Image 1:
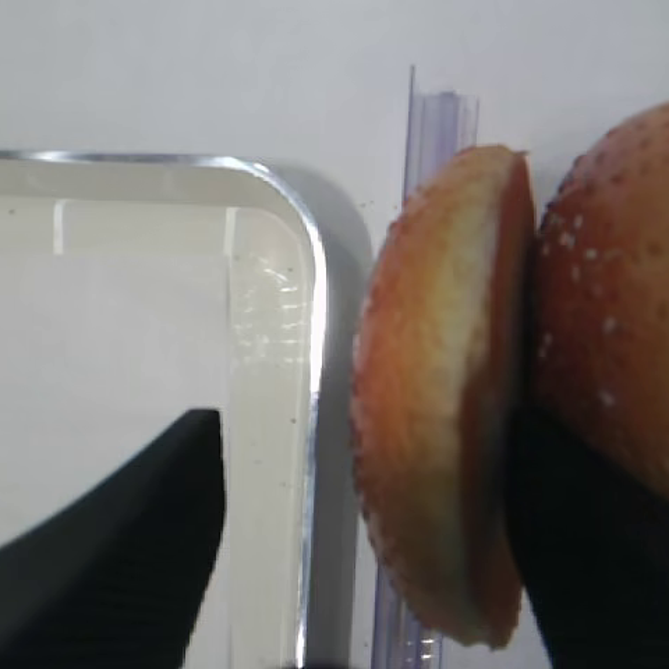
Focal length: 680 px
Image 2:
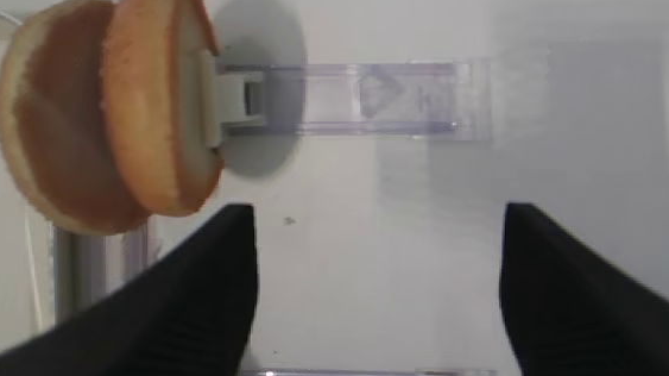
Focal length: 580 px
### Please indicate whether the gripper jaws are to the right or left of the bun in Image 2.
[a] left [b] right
[b]

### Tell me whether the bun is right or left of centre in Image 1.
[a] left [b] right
[b]

